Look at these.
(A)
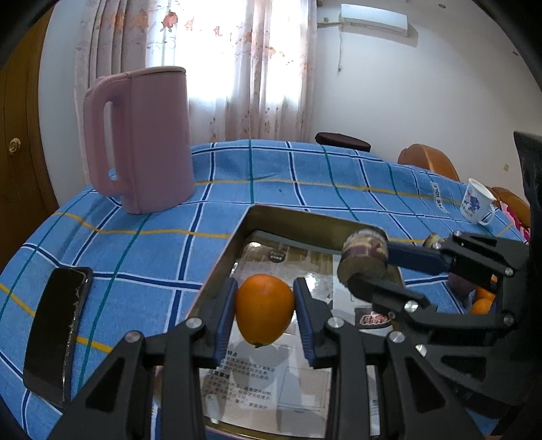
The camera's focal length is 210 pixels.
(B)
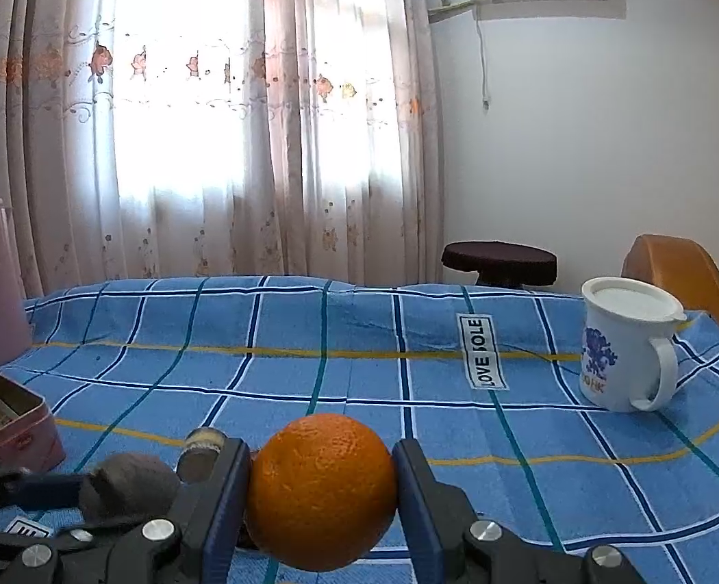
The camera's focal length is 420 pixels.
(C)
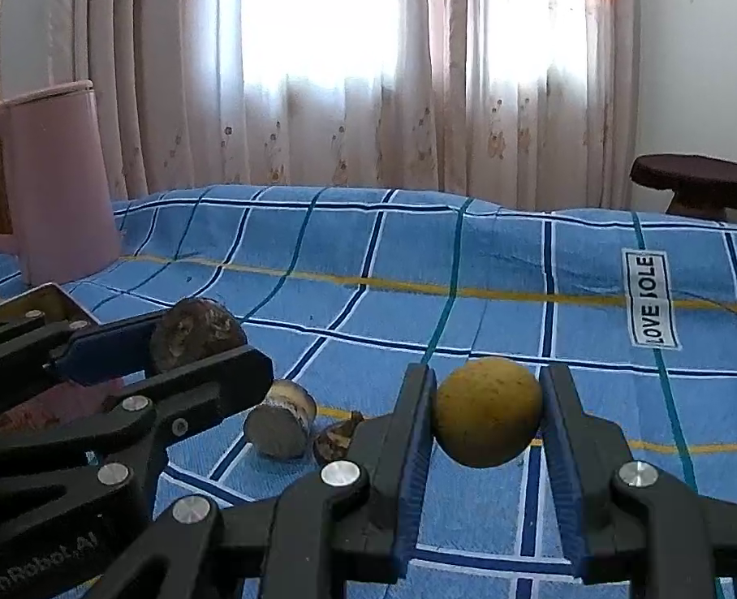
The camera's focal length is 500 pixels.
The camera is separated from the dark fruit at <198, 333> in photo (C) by 154 millimetres.
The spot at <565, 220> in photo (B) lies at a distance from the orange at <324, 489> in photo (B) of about 2484 millimetres.
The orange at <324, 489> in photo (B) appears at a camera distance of 95 millimetres.
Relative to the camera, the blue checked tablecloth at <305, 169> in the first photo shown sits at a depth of 386 millimetres.
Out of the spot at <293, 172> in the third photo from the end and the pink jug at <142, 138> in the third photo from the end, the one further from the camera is the spot at <293, 172> in the third photo from the end.
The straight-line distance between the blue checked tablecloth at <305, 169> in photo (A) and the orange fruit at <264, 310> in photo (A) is 338 millimetres.
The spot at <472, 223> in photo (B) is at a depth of 2546 millimetres.
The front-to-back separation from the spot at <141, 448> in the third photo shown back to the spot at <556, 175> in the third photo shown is 1864 millimetres.
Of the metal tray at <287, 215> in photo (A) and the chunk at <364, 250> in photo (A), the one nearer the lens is the chunk.
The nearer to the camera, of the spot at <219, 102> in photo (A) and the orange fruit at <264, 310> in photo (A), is the orange fruit at <264, 310> in photo (A).
